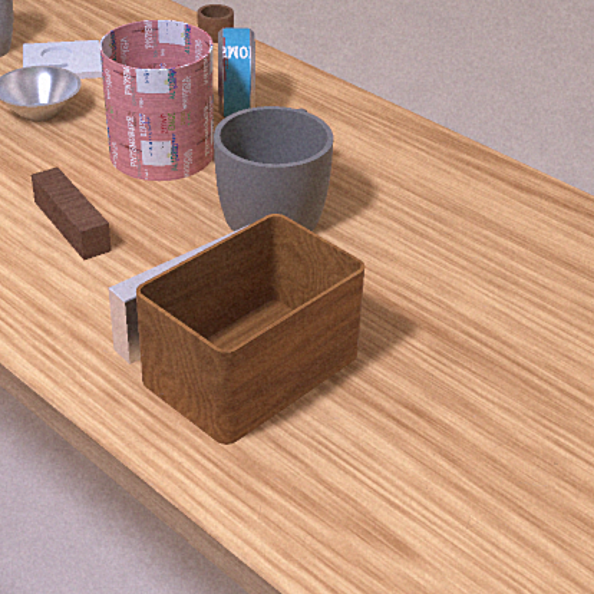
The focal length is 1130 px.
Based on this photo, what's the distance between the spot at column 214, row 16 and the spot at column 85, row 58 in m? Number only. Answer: 0.161
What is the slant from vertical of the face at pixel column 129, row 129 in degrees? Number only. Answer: 1
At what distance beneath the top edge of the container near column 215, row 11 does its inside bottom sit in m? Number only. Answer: 0.025
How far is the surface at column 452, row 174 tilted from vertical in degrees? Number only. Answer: 90
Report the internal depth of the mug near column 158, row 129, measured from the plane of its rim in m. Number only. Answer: 0.108
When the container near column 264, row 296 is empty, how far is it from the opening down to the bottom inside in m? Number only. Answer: 0.080
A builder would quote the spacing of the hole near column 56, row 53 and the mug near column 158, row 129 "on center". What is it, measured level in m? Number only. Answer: 0.223
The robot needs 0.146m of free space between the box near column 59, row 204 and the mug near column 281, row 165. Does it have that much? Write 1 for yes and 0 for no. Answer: 0
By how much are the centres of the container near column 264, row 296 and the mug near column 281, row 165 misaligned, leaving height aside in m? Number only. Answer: 0.197
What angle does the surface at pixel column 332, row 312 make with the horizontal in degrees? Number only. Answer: 90
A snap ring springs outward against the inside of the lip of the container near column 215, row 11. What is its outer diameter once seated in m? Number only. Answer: 0.032
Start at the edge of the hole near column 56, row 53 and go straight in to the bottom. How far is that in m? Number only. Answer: 0.004
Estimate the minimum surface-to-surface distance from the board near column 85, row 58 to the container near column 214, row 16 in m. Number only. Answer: 0.110
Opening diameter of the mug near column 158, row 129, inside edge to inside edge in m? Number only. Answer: 0.096
